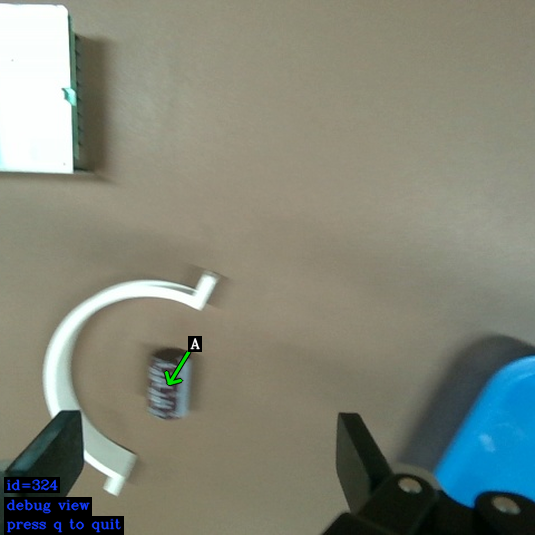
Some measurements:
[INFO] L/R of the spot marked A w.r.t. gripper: left
